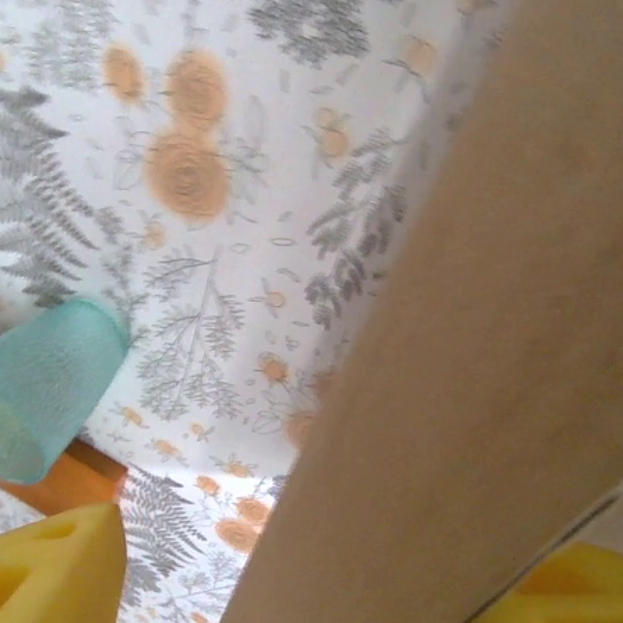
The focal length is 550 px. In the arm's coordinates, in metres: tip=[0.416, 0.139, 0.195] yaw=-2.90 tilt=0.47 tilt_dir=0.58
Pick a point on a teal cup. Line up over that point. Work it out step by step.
Teal cup: at (28, 391)
Spot straight below the gripper: (440, 186)
Error right in the image ≈ -0.171 m
Error up in the image ≈ -0.101 m
Image right, in the arm's axes = (cos(yaw), sin(yaw)) = (cos(-2.90), sin(-2.90)) = (-0.971, -0.239)
Image up, in the arm's axes = (-sin(yaw), cos(yaw)) = (0.239, -0.971)
Move = error right · image right + error up · image up = -0.171 · (-0.971, -0.239) + (-0.101) · (0.239, -0.971) = (0.142, 0.139) m
New position = tip + move = (0.416, 0.139) + (0.142, 0.139) = (0.558, 0.278) m
Distance to move = √(0.142² + 0.139²) = 0.199 m
Already lined up (within 0.02 m)? 0.199 ≥ 0.02, so no
